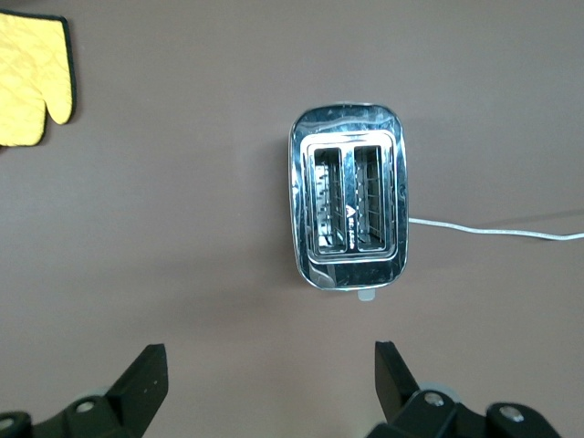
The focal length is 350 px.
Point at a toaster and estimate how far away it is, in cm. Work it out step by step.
Position in the image: (348, 175)
Edges: (348, 103), (348, 290)
Size in the image = 290 - 103 = 187 px
True size ≈ 24.8 cm
Depth = focal length · true size / size in the image = 350 · 24.8 / 187 = 46.4 cm
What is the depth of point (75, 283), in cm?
67.1
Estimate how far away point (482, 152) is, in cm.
63.5
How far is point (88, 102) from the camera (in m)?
0.637
